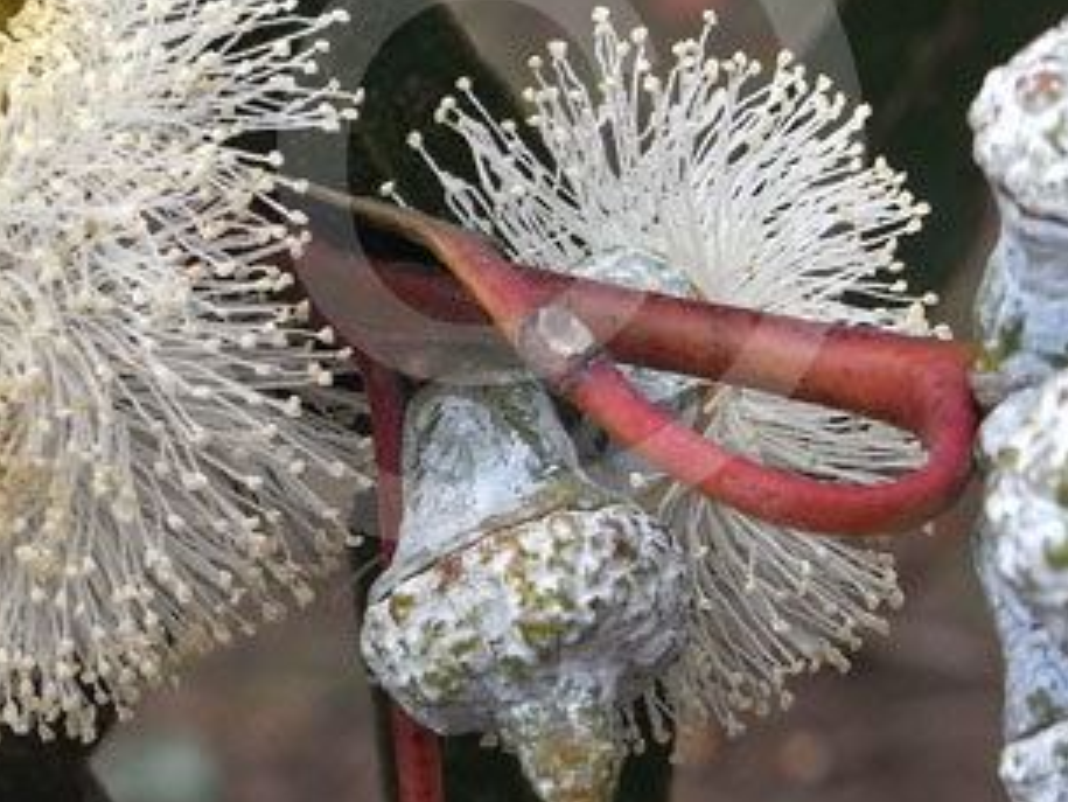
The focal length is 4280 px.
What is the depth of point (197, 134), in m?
0.258
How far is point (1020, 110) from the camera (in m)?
0.222
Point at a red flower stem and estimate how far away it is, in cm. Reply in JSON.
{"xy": [674, 344], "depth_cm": 23.7}
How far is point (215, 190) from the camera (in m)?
0.255
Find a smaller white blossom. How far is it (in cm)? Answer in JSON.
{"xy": [716, 239], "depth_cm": 27.0}
